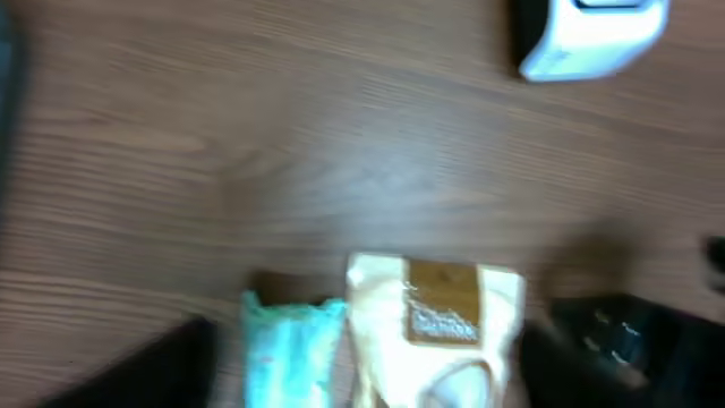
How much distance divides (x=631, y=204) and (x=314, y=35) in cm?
32.7

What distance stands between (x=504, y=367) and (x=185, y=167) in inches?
12.50

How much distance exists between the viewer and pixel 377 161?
1.006ft

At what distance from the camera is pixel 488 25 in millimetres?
321

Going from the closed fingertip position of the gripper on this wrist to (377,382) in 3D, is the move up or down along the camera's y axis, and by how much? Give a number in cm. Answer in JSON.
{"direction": "down", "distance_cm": 10.1}

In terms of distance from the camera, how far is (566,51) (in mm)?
276

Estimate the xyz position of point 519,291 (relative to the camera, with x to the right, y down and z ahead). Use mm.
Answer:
(138, 77, 327)

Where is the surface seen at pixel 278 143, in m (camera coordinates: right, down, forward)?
(-0.069, -0.049, 0.294)

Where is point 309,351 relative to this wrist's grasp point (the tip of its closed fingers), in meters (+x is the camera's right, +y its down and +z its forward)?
(-0.039, 0.074, 0.173)

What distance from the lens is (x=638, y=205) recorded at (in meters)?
0.346

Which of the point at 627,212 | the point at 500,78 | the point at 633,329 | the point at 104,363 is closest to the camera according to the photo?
the point at 633,329

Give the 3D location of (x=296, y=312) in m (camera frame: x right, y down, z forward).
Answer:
(-0.050, 0.079, 0.270)

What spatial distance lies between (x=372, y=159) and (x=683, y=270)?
0.324m

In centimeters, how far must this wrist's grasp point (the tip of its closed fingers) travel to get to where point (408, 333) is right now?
19.5

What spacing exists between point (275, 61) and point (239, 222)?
0.131m

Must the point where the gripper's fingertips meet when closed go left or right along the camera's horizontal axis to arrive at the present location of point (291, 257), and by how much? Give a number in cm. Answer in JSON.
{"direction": "left", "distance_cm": 5.7}

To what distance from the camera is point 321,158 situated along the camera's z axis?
0.983 feet

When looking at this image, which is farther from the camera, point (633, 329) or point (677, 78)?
point (677, 78)

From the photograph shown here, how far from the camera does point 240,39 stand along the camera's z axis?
0.949 ft

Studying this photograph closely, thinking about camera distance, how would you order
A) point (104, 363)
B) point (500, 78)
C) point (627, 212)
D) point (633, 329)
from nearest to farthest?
point (633, 329), point (104, 363), point (500, 78), point (627, 212)

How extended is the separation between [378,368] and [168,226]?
19.4 centimetres

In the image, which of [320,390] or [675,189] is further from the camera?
[675,189]

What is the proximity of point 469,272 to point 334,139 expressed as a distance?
0.159m

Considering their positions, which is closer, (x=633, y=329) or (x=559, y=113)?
(x=633, y=329)

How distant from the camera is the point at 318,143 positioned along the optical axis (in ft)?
0.981

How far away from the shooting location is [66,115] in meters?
0.270

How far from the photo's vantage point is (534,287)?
33.0 centimetres
